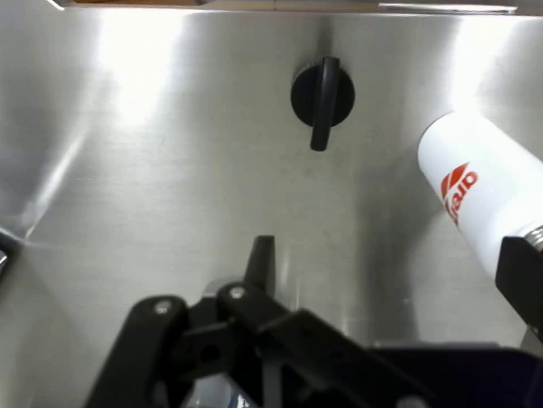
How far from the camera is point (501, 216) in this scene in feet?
0.951

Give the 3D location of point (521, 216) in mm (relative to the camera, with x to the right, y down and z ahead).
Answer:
(175, 9, 278)

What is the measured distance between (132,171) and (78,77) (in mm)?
115

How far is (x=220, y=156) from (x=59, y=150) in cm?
18.6

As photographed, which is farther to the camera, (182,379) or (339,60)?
(339,60)

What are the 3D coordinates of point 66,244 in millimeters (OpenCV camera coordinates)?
(-268, 53, 572)

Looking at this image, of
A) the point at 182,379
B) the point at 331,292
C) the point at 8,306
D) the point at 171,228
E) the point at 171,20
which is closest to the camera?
the point at 182,379

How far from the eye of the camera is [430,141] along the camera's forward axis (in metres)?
0.439

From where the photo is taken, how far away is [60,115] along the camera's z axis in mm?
486

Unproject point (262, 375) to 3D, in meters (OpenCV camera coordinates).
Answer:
(-0.002, 0.042, 0.101)

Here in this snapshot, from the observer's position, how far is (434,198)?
1.642ft

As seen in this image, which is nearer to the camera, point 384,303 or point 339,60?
point 339,60

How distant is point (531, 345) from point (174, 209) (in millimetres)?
571

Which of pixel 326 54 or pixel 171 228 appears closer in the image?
pixel 326 54

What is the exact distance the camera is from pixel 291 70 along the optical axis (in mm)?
441

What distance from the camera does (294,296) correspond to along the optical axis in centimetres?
59.2

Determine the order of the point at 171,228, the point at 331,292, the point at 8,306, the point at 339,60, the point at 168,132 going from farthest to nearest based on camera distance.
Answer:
the point at 8,306
the point at 331,292
the point at 171,228
the point at 168,132
the point at 339,60

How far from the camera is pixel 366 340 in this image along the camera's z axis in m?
0.628

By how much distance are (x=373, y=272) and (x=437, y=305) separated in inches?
4.57

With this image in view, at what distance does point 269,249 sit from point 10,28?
1.456 ft

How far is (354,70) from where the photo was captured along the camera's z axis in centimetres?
43.5

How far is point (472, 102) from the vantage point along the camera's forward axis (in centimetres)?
44.0

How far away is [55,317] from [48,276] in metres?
0.077
